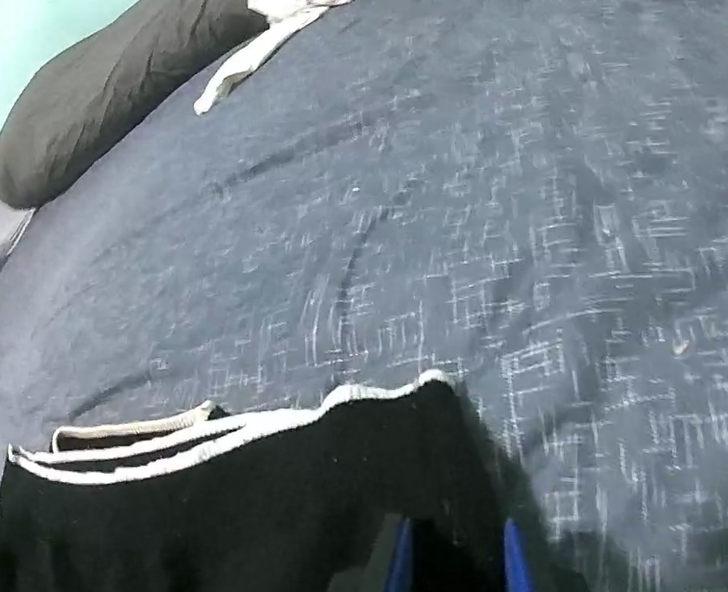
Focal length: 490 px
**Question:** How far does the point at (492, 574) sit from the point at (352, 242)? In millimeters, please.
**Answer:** 183 mm

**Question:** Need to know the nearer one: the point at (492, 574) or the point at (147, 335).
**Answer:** The point at (492, 574)

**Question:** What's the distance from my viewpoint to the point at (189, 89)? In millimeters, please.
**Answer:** 709 mm

